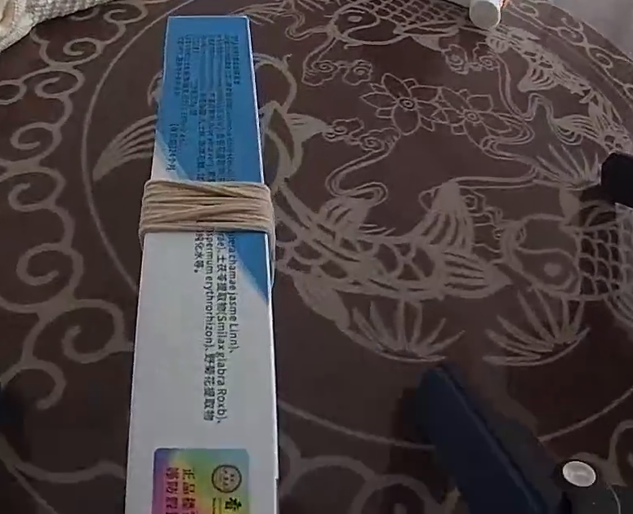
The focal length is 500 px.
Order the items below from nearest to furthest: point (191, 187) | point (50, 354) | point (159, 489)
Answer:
point (159, 489)
point (191, 187)
point (50, 354)

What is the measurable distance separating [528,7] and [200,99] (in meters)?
0.25

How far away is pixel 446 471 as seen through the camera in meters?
0.12

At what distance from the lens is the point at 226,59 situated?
4.42 inches

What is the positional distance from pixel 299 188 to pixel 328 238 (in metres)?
0.02

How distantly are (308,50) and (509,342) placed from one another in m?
0.14

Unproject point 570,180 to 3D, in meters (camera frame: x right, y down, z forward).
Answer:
(0.102, -0.027, 0.180)

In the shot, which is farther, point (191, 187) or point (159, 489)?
point (191, 187)

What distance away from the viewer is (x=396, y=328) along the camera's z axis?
0.439ft

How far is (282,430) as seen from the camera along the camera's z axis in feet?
0.37

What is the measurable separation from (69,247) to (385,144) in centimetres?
10.8

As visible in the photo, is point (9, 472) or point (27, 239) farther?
point (27, 239)

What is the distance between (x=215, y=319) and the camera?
0.260 ft

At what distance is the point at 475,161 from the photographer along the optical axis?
0.17 meters

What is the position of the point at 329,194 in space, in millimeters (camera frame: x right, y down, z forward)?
(4, -19, 154)

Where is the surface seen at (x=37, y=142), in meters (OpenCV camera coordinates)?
(-0.092, -0.038, 0.146)

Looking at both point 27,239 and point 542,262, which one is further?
point 542,262

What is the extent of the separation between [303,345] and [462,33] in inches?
7.10

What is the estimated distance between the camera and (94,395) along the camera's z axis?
0.357ft

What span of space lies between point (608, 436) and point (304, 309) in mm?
101

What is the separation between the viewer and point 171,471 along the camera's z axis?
0.07 metres

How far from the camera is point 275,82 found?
0.18 m

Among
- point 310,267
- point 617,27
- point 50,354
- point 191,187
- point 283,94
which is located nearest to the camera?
point 191,187
